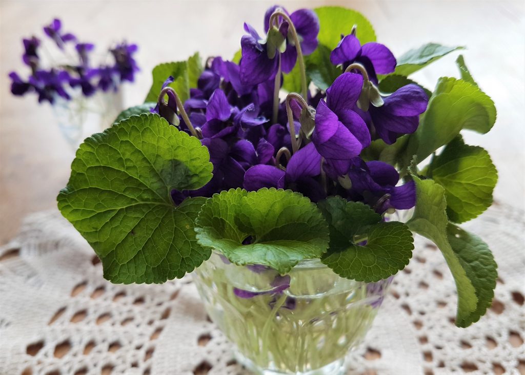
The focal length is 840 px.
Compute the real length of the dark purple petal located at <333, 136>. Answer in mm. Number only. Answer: 17
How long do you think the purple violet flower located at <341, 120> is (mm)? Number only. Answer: 24
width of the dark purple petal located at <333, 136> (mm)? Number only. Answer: 10
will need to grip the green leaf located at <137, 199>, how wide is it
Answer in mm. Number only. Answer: 48
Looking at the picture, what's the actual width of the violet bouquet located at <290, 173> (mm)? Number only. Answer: 125
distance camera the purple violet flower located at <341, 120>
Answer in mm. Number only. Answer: 234
